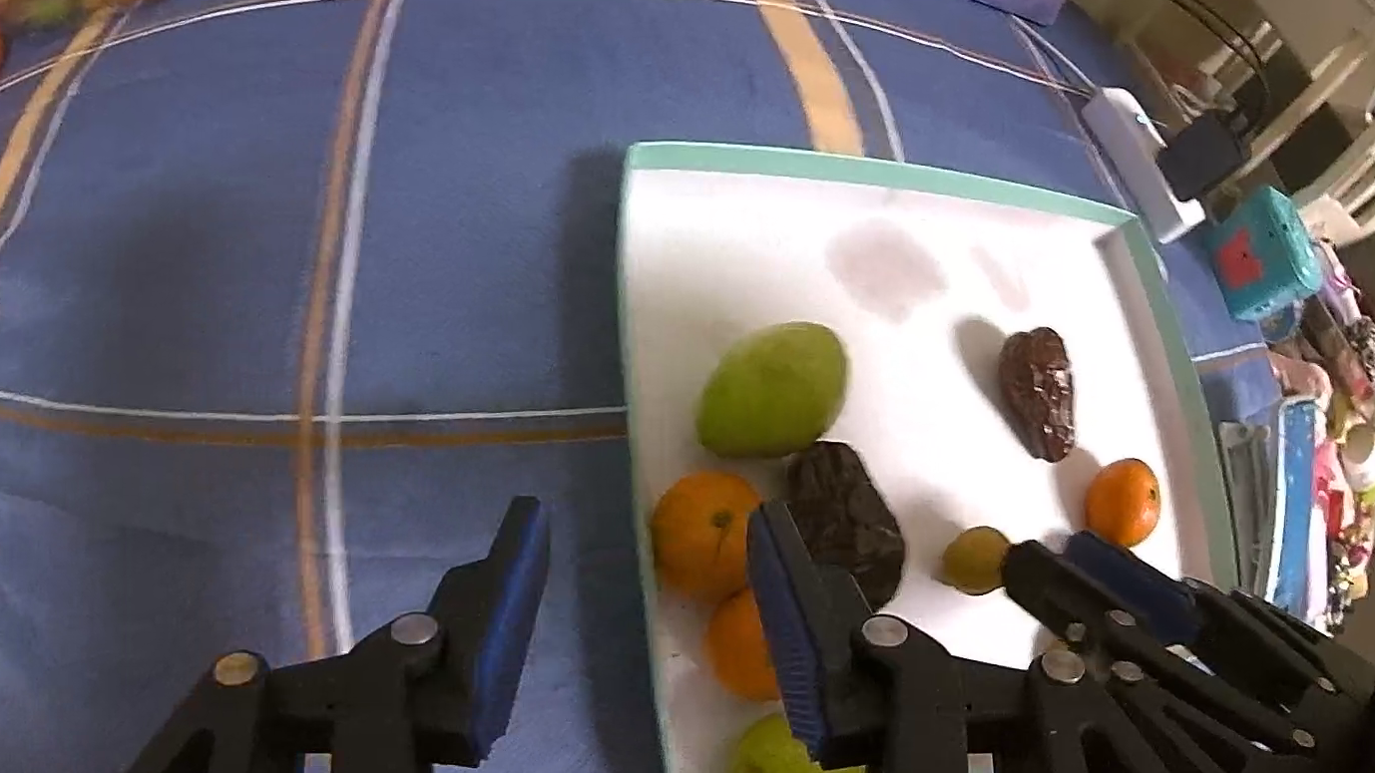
(1) What would you say the width of the green mango @ (x=778, y=386) is? Give it in millimetres. Just the number.
Solution: 43
(2) Which is further off, the orange @ (x=700, y=521) or the tray?
Solution: tray
(3) Please report the distance between the lens and the green mango @ (x=778, y=386). Give it in millimetres. Just the number.
Solution: 172
